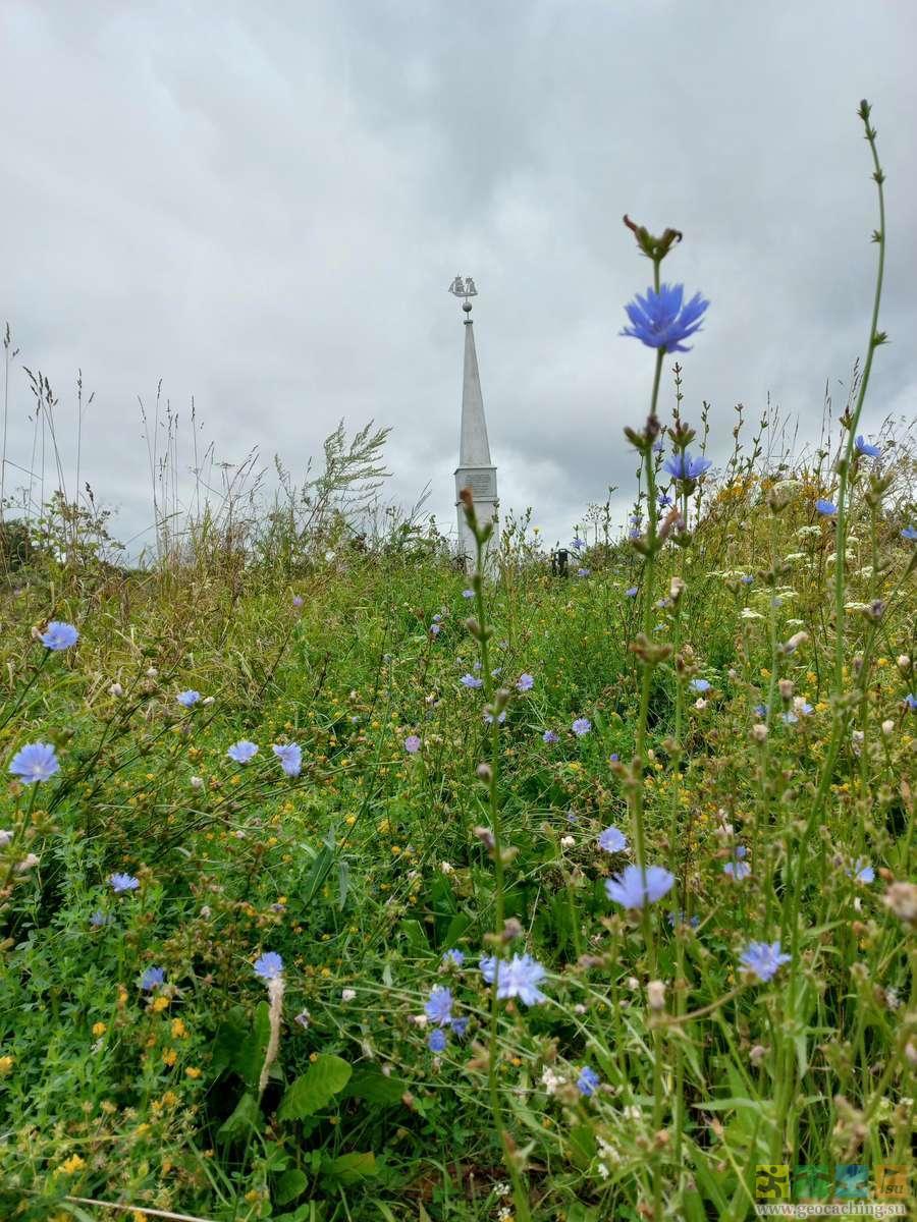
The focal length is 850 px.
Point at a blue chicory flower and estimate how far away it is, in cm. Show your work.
Pixel: (664, 318)
Edge pixels: (618, 332), (709, 303)
Span in the image = √((709 - 618)² + (332 - 303)²) = 96 px
Physical span ≈ 3.7 cm
Distance = focal length · physical span / span in the image = 850 · 3.7 / 96 = 32.8 cm
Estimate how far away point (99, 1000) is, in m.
0.445
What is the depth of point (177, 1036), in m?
0.439
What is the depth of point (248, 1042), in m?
0.466
